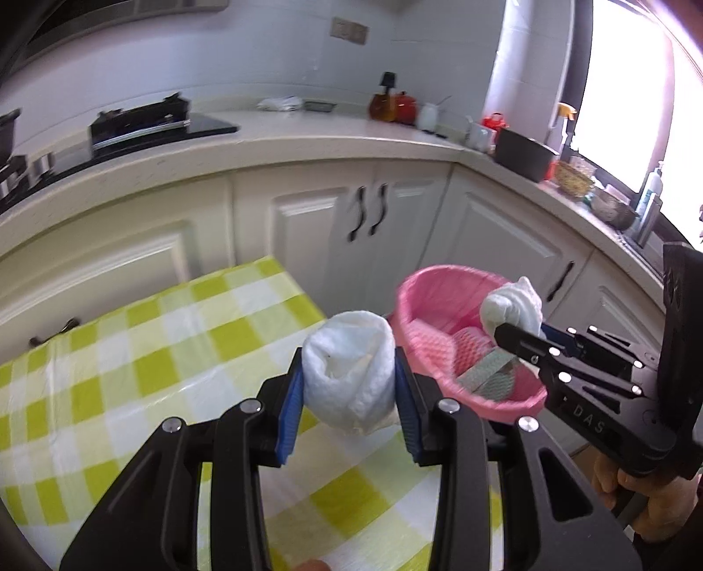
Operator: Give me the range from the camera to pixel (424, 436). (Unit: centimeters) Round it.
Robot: 7 cm
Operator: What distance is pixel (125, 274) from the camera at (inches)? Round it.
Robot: 12 in
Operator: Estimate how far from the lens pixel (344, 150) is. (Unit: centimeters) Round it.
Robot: 40 cm
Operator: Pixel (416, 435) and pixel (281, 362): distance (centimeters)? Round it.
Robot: 26 cm
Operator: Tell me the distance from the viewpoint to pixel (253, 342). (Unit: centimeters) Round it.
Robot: 31 cm
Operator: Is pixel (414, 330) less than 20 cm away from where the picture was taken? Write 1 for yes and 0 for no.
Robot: 0
